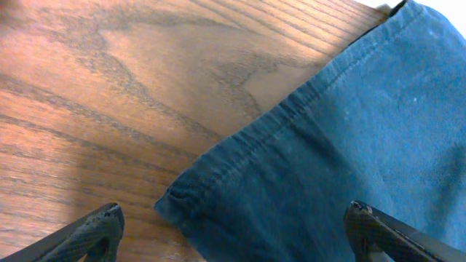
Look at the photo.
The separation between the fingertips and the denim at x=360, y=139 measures 0.105 meters.
